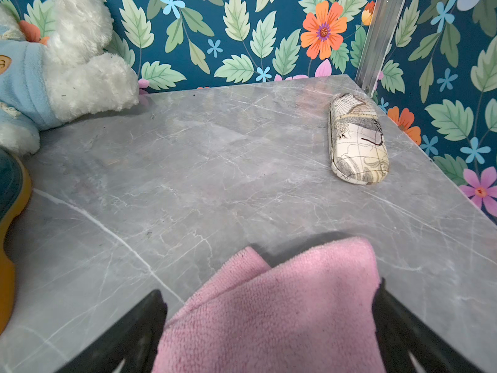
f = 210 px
Question: Distance from the end of the fingers to the pink cloth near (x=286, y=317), please. Report lengths in inches.
Answer: My estimate: 1.8 inches.

